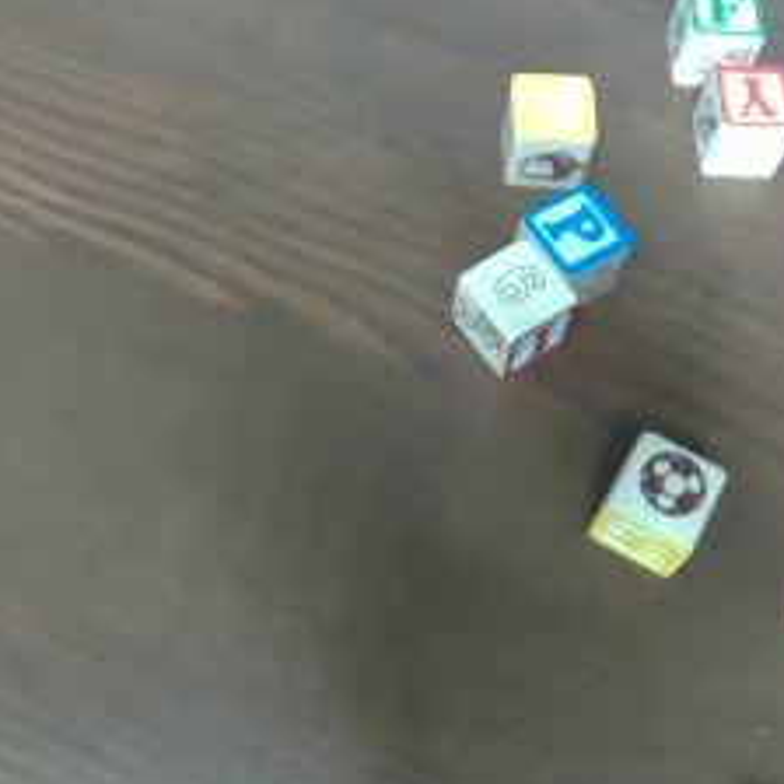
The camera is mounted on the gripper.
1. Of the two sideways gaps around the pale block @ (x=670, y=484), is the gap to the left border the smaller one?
no
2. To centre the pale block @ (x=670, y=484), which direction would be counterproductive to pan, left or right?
left
